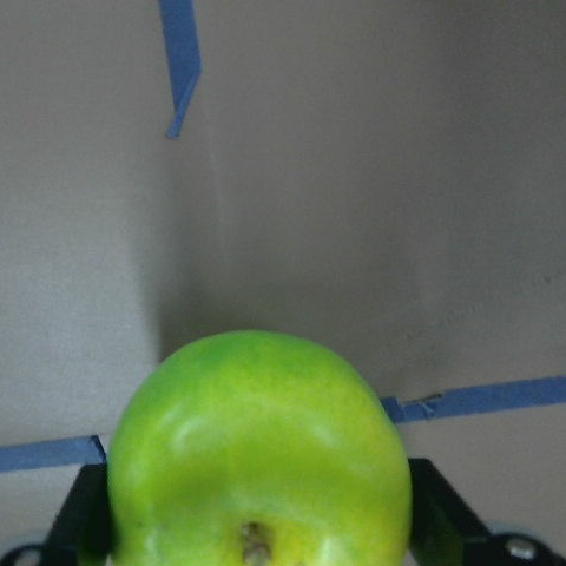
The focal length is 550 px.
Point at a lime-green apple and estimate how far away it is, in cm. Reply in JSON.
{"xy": [258, 454], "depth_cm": 12.9}
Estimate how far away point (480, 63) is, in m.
0.161
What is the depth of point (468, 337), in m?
0.177
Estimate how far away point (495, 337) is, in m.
0.177
